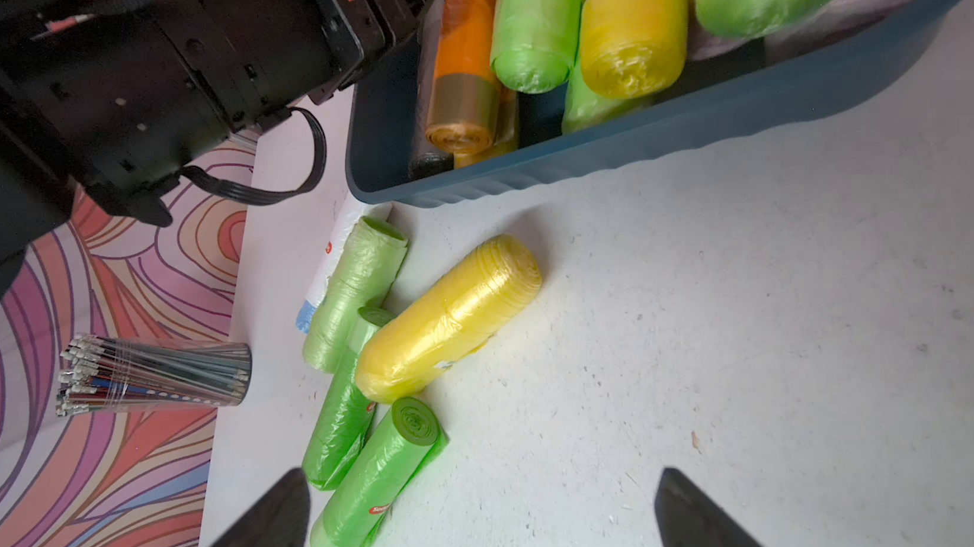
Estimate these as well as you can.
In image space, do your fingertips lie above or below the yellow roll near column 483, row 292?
below
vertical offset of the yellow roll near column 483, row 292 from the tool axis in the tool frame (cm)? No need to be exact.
4 down
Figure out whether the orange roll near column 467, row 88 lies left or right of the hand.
left
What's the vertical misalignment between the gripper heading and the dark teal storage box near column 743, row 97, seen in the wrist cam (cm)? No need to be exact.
7 up
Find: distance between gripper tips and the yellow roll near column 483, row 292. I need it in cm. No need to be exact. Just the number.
16
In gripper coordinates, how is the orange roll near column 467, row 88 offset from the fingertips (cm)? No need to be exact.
1 left; 7 up; 20 forward
